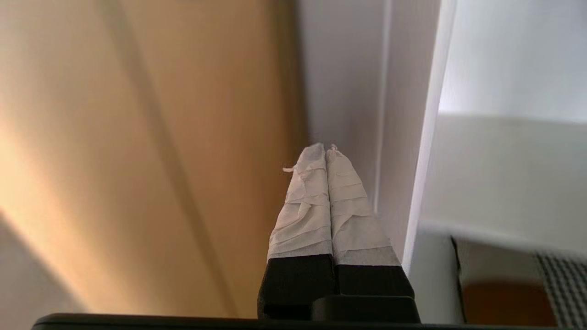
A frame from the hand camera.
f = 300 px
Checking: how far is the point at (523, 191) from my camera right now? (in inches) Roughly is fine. approximately 23 inches
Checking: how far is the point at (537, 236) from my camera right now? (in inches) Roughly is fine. approximately 20 inches
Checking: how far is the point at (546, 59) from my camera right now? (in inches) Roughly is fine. approximately 28 inches
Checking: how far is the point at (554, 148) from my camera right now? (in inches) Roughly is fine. approximately 27 inches
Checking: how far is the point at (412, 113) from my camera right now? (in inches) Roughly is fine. approximately 14 inches
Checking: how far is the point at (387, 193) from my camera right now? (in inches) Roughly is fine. approximately 17 inches
